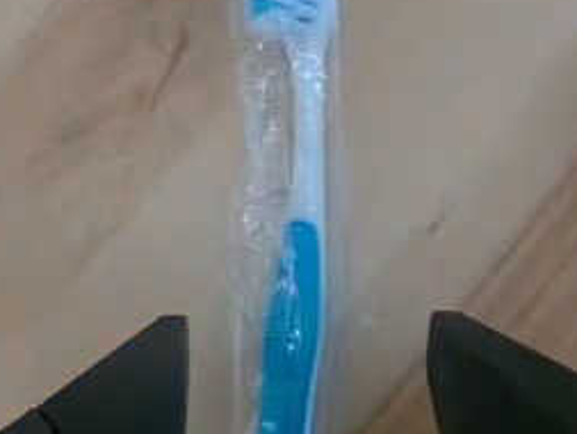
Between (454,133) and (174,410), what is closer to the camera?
(174,410)

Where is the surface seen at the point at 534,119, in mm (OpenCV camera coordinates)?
(45, -18, 139)

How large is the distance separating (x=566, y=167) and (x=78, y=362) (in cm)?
9.6

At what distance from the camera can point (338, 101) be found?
0.142 m

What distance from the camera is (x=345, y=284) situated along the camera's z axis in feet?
0.441

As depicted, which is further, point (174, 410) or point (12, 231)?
point (12, 231)

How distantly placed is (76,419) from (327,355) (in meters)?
0.067

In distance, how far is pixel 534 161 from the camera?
0.451 ft

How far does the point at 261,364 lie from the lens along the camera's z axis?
0.130 meters

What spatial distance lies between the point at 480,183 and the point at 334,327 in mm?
37

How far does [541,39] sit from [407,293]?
5.5cm

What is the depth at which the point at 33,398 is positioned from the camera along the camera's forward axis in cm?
13.3

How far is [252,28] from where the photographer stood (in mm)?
143

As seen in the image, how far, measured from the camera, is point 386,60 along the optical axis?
14.3 cm

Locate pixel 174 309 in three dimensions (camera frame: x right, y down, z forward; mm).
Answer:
(-21, 17, 135)

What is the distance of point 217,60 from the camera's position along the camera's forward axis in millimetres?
145

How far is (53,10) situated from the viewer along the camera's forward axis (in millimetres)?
149

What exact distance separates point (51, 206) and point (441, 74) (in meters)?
0.079

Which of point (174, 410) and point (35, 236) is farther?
point (35, 236)

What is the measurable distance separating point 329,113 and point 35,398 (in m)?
0.076

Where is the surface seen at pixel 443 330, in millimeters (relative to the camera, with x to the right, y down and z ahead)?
(21, 16, 103)
